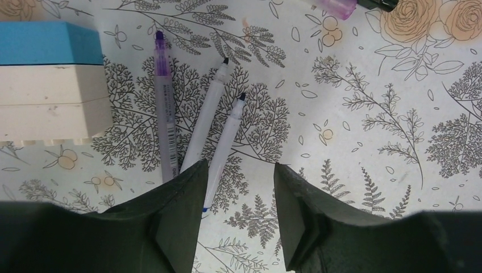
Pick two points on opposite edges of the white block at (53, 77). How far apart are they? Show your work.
Real size ≈ 1.9 cm
Endpoints: (53, 64), (54, 103)
Apparent size = √((54 - 53)² + (103 - 64)²) = 39 px
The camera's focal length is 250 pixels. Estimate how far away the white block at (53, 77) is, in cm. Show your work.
Depth = focal length × real size / apparent size = 250 × 1.9 / 39 = 12.2 cm
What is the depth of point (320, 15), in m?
0.151
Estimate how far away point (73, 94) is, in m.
0.123
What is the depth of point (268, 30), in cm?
15.1
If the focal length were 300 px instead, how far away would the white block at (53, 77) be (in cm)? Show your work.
Depth = focal length × real size / apparent size = 300 × 1.9 / 39 = 14.6 cm
